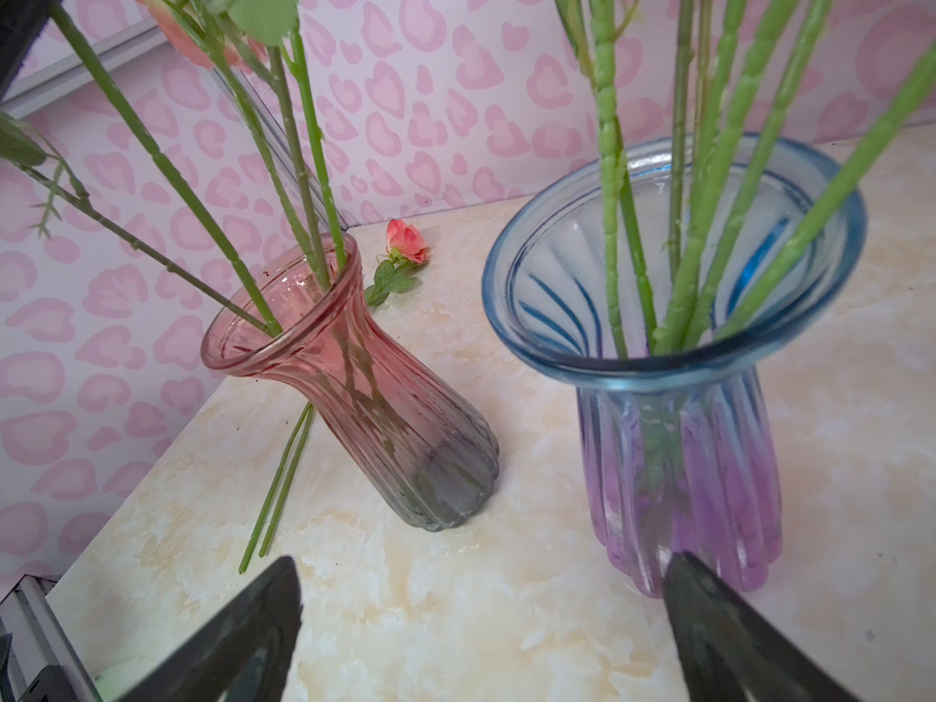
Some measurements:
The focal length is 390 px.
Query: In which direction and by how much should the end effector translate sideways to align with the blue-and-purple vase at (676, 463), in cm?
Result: right: 7.5 cm
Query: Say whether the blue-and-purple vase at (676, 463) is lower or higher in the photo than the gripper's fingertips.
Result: higher
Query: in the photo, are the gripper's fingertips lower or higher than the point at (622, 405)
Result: lower
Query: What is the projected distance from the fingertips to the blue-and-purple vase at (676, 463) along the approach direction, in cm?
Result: roughly 5.2 cm
